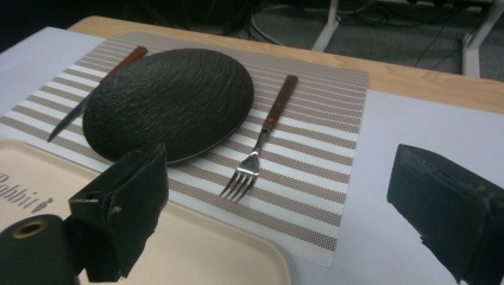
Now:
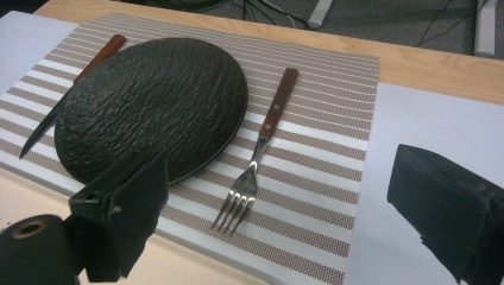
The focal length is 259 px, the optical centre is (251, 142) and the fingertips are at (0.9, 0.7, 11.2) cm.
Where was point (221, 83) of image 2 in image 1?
[231, 85]
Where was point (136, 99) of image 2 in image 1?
[155, 96]
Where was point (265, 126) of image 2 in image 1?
[268, 120]
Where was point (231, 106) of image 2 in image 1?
[238, 102]
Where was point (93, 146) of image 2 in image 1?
[115, 131]
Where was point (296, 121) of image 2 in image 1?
[295, 117]
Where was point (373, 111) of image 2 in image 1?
[363, 110]
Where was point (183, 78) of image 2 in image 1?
[197, 81]
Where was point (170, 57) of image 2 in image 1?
[186, 64]
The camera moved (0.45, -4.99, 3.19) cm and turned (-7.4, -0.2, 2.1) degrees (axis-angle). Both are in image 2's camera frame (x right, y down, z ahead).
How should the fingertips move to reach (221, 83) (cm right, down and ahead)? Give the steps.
Match in image 1: (231, 85)
Lens distortion: small
With the camera's turn undone = (231, 85) rotated by (7.4, 0.2, -2.1) degrees = (228, 50)
Shift in y = 50 - 83 = -33 px
Pixels from centre = 50 - 142 = -92 px
Depth = (focal length × move down - pixels from centre × move ahead) / shift = (259 × (-4.99) - (-92) × 3.19) / (-33) = (-1292.41 - (-293.48)) / (-33) = -998.93 / (-33) = 30.3 cm
Right of the camera = (x - centre x) × depth / focal length = (221 - 251) × 30.3 / 259 = -3.5 cm
Down from the camera = (y - centre y) × depth / focal length = (83 - 142) × 30.3 / 259 = -6.9 cm
Offset = (right, down, depth) - fingertips = (-3.5, -6.9, 30.3) - (0.9, 0.7, 11.2) = (-4.4, -7.6, 19.1) cm
Between the fingers? no
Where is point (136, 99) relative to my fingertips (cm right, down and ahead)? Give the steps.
Match in image 1: (155, 96)
Lens distortion: small
With the camera's turn undone = (155, 96) rotated by (7.4, 0.2, -2.1) degrees = (151, 64)
Shift in y = 64 - 99 = -35 px
Pixels from centre = 64 - 142 = -78 px
Depth = (focal length × move down - pixels from centre × move ahead) / shift = (259 × (-4.99) - (-78) × 3.19) / (-35) = (-1292.41 - (-248.82)) / (-35) = -1043.59 / (-35) = 29.8 cm
Right of the camera = (x - centre x) × depth / focal length = (136 - 251) × 29.8 / 259 = -13.2 cm
Down from the camera = (y - centre y) × depth / focal length = (99 - 142) × 29.8 / 259 = -4.9 cm
Offset = (right, down, depth) - fingertips = (-13.2, -4.9, 29.8) - (0.9, 0.7, 11.2) = (-14.1, -5.6, 18.6) cm
Between the fingers? no
